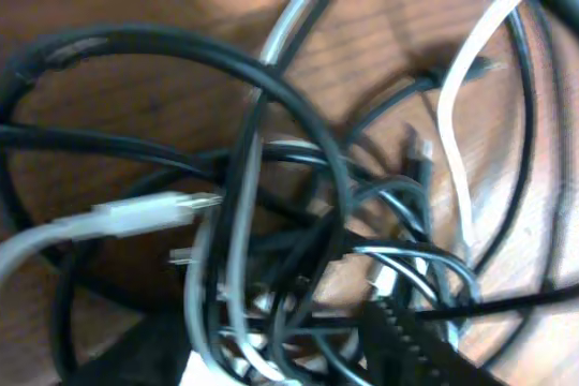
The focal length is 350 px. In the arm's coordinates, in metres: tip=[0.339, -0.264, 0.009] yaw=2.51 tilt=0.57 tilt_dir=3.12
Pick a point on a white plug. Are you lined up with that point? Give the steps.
White plug: at (144, 214)
Spot straight below the gripper: (272, 312)
Gap right in the image ≈ -0.031 m
Gap up in the image ≈ 0.029 m
Image right, in the arm's axes = (cos(yaw), sin(yaw)) = (cos(2.51), sin(2.51)) = (-0.807, 0.590)
Image up, in the arm's axes = (-sin(yaw), cos(yaw)) = (-0.590, -0.807)
Move = gap right · image right + gap up · image up = -0.031 · (-0.807, 0.590) + 0.029 · (-0.590, -0.807) = (0.008, -0.042) m
New position = tip + move = (0.339, -0.264) + (0.008, -0.042) = (0.347, -0.306) m
Length of the move = √(0.008² + (-0.042)²) = 0.043 m
Lined up (within 0.02 m)? 0.043 ≥ 0.02, so no
